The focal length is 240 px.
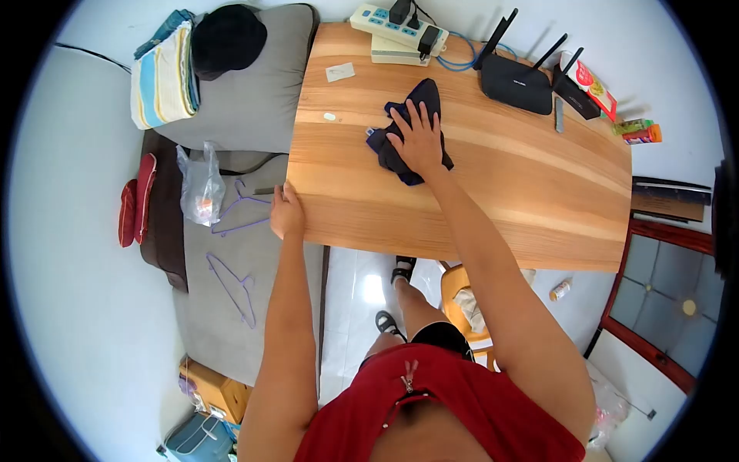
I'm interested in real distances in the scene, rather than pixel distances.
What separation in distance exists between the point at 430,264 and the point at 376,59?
1.053 metres

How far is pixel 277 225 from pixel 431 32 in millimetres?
551

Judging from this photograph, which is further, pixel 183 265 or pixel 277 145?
pixel 183 265

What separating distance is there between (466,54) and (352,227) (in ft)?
1.776

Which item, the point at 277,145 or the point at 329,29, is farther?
the point at 277,145

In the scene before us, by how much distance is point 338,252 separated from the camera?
4.246ft

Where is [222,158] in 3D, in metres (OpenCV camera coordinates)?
(-0.692, -0.278, 0.924)

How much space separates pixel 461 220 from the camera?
0.372 meters

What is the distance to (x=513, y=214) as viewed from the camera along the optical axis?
500 mm

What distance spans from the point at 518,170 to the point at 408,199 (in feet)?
0.963

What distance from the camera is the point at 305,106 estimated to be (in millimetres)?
511

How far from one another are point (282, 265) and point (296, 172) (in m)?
0.224

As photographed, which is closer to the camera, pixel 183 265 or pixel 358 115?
pixel 358 115

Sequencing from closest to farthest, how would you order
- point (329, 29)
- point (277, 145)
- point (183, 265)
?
point (329, 29)
point (277, 145)
point (183, 265)

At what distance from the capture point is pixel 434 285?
1287mm

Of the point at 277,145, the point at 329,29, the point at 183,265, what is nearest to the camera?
the point at 329,29

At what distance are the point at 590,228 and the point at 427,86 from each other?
60.5 cm

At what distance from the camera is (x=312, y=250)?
85.7 centimetres

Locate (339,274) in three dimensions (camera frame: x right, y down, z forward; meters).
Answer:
(-0.173, 0.313, 1.303)

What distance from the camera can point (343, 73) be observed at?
1.623ft

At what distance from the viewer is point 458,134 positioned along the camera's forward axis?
1.622ft

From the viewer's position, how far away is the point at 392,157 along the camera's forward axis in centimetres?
50.0

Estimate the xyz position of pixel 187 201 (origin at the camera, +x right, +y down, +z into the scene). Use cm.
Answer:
(-85.6, -8.1, 86.0)
